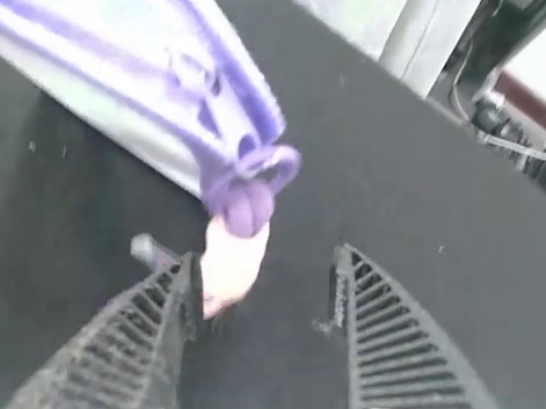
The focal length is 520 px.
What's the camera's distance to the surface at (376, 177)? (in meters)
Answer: About 0.340 meters.
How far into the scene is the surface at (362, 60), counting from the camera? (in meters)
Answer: About 0.388 meters.
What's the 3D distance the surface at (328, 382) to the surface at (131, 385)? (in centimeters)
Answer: About 19.0 centimeters.
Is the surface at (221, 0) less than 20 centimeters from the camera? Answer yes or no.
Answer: No.
